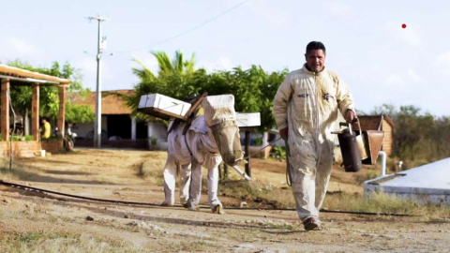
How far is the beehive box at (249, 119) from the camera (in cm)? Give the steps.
Edge pixels: (236, 119), (260, 119)
True size ≈ 35.6 cm
Size in the image = 260 - 236 = 24 px
Focal length ≈ 740 px
Depth = focal length * true size / size in the image = 740 * 35.6 / 24 = 1097.7 cm
